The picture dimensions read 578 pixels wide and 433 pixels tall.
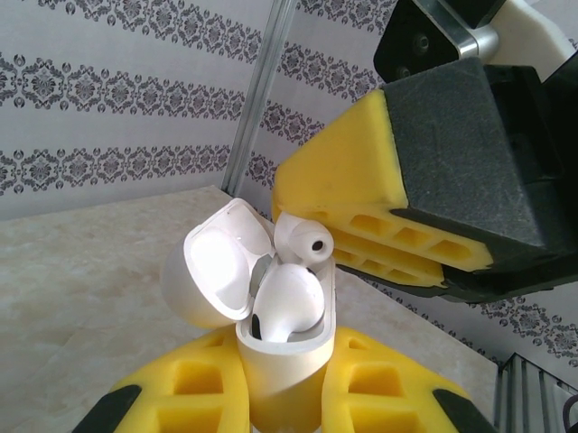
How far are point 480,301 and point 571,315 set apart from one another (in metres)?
0.65

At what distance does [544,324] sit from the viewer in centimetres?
62.6

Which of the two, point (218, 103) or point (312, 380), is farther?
point (218, 103)

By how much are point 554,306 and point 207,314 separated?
2.439ft

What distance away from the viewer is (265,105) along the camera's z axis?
0.86 metres

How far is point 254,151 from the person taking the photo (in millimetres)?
903

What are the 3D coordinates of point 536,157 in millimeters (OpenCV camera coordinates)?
(72, -18, 99)

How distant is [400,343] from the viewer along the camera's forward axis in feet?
1.90

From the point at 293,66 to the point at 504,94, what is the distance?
752mm

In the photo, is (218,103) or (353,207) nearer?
(353,207)

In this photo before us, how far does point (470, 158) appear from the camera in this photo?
3.51 inches

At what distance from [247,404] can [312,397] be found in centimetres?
1.7

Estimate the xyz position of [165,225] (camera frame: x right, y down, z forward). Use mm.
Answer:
(-219, 10, 663)

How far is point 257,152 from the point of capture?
89.8 centimetres

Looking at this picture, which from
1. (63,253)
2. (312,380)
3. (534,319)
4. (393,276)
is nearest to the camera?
(312,380)

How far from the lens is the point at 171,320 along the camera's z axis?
1.522 ft

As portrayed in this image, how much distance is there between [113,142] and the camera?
63.0cm
